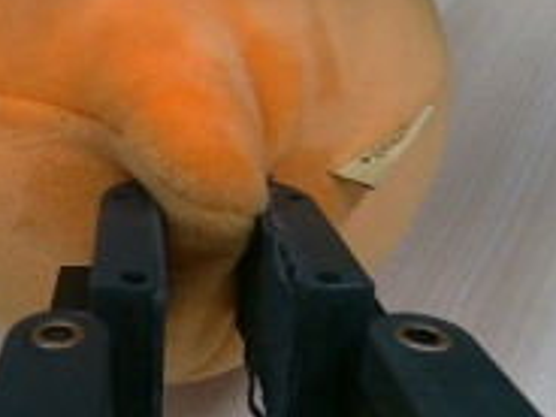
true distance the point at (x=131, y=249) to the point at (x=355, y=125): 0.05 metres
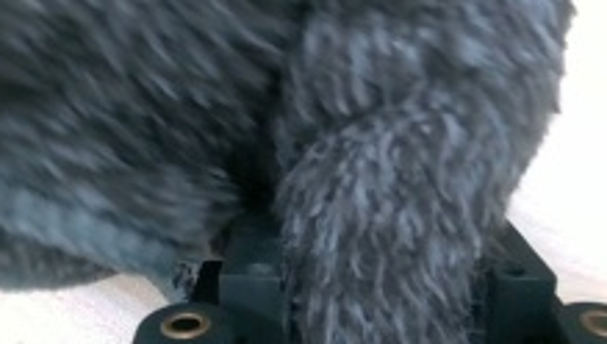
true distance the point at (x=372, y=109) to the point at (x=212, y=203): 0.03 metres
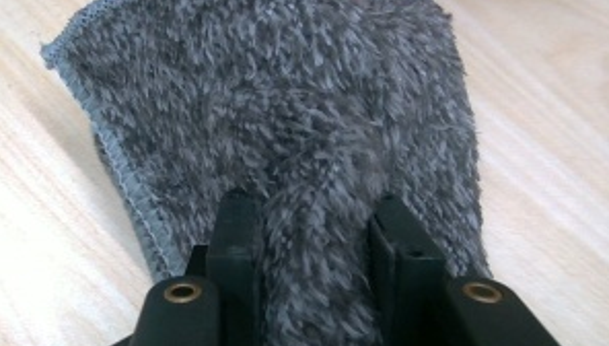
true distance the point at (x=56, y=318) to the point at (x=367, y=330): 0.09 metres
